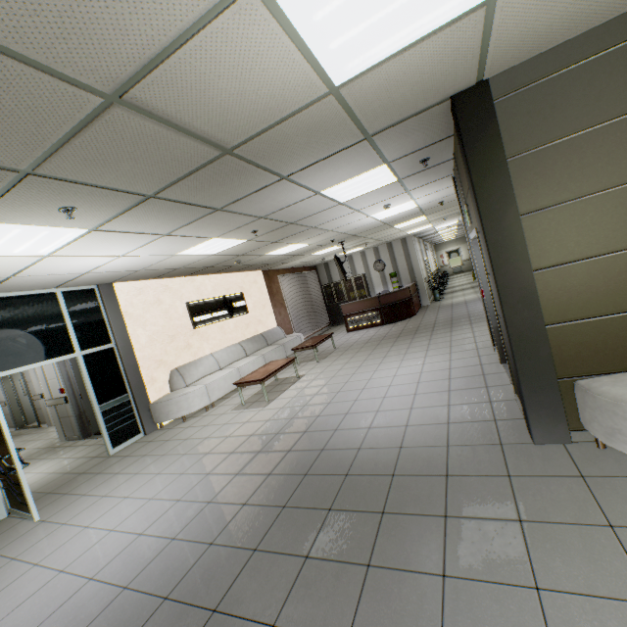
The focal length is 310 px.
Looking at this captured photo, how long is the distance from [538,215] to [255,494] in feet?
12.7

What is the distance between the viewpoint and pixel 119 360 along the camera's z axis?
6504mm

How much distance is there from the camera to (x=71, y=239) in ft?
11.9

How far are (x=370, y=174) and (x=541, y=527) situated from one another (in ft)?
13.3

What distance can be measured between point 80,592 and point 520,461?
158 inches

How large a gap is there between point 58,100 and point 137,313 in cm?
608

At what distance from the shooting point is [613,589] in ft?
5.48

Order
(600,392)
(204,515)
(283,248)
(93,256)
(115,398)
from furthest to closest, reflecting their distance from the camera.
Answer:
(283,248) → (115,398) → (93,256) → (204,515) → (600,392)

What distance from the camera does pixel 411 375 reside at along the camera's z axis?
5.76 metres

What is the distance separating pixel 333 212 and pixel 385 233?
581 cm

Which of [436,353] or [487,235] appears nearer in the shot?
[487,235]

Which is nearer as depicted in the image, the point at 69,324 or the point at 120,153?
the point at 120,153

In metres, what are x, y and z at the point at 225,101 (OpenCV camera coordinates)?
(-0.57, -1.38, 2.03)

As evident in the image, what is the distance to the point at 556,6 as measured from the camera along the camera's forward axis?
2006 millimetres

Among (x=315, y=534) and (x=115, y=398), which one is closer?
(x=315, y=534)

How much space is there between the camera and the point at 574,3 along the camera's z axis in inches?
79.7

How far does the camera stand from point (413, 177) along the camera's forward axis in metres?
5.03

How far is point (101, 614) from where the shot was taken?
7.91 feet

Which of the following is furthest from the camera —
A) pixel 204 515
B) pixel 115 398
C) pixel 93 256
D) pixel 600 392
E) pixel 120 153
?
pixel 115 398

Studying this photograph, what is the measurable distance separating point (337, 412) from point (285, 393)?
2104 millimetres

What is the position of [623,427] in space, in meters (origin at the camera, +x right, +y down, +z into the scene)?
(2.27, 0.84, 2.30)

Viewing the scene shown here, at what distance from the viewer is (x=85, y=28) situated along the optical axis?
1342mm

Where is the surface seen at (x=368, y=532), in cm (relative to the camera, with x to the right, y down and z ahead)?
(44, 174, 249)
